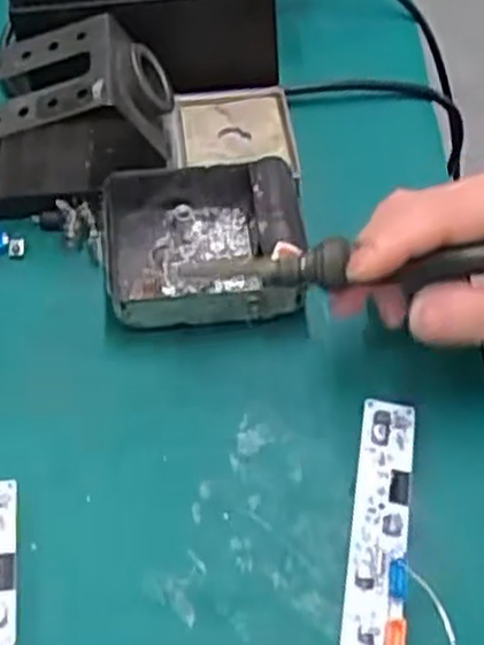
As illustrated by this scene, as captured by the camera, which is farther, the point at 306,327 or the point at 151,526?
the point at 306,327

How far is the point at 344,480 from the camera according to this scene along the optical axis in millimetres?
372

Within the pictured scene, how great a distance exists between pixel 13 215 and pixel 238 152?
0.123m

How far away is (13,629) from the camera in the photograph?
0.324 metres

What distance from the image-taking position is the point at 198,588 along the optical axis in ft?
1.138

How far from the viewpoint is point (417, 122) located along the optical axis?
0.575 m

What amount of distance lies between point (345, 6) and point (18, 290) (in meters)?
0.264

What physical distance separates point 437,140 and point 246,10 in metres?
0.204

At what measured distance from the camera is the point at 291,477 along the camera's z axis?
373 millimetres

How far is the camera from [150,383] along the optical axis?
0.400 metres

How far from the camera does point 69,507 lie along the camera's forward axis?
364mm

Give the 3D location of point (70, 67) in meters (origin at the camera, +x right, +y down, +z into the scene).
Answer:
(-0.083, -0.123, 0.413)

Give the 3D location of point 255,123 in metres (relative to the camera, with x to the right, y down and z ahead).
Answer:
(0.008, -0.108, 0.474)

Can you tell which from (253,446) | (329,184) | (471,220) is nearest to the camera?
(471,220)

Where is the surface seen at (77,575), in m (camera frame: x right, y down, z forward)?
(-0.064, 0.099, 0.345)

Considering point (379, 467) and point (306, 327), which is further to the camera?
point (306, 327)

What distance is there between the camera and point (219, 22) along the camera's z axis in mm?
446

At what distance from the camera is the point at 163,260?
432 mm

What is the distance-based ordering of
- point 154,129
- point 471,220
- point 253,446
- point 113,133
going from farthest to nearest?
point 113,133 → point 154,129 → point 253,446 → point 471,220

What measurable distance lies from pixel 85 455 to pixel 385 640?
142 mm

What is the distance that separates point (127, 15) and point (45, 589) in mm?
279

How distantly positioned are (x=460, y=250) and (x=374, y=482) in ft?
0.325

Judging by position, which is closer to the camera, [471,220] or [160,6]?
[471,220]
